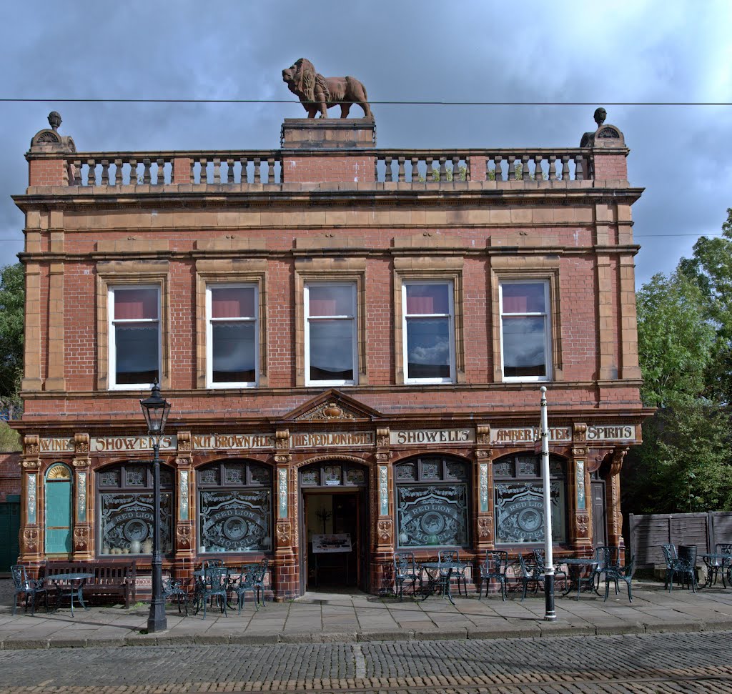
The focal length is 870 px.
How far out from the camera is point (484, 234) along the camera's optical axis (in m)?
19.2

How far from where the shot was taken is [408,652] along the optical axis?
1296 cm

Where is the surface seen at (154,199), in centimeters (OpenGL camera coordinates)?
(-463, 322, -1891)

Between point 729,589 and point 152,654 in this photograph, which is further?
point 729,589

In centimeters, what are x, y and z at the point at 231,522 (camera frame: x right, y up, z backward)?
(-284, -372, -1833)

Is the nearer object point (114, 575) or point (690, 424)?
point (114, 575)

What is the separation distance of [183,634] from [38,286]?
8.54 meters

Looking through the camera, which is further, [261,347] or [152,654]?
[261,347]

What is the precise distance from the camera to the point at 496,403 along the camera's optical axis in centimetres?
1864

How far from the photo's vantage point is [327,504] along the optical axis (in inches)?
802

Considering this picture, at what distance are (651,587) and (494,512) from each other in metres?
3.88

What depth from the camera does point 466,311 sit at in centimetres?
1892

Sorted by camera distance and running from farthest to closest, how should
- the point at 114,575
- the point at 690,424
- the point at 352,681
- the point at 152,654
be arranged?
the point at 690,424 → the point at 114,575 → the point at 152,654 → the point at 352,681

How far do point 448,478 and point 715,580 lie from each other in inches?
255

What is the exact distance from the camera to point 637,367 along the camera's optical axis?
1891 centimetres

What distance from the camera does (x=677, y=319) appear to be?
104 ft

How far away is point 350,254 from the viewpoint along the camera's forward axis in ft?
62.0

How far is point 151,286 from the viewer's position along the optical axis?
18.9m

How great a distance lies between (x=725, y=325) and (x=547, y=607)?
77.1ft

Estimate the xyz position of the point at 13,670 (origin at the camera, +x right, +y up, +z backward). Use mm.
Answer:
(-4965, -4567, -12203)

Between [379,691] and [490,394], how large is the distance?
9.02m

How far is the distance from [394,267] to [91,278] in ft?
21.6

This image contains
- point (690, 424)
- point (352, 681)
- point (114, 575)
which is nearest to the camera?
point (352, 681)
